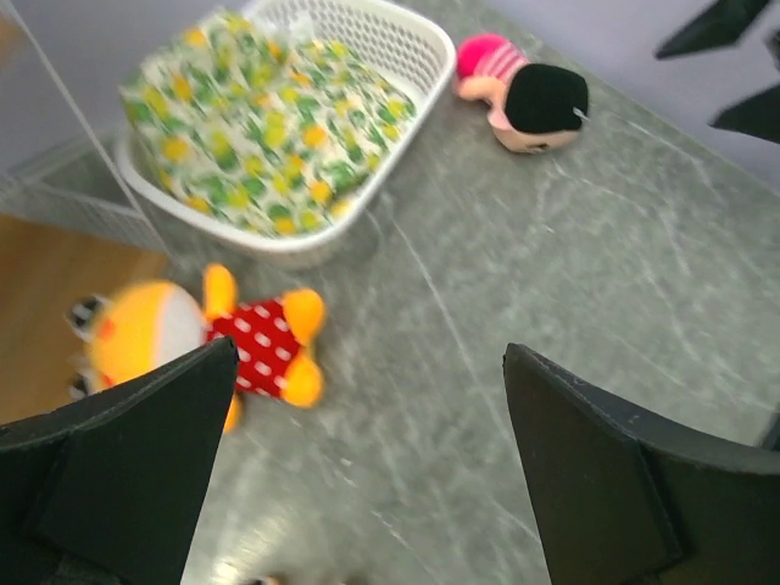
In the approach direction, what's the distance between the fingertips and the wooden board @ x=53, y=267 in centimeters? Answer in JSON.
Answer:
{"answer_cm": 22}
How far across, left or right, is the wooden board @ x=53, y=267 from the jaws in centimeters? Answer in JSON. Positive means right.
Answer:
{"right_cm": -32}
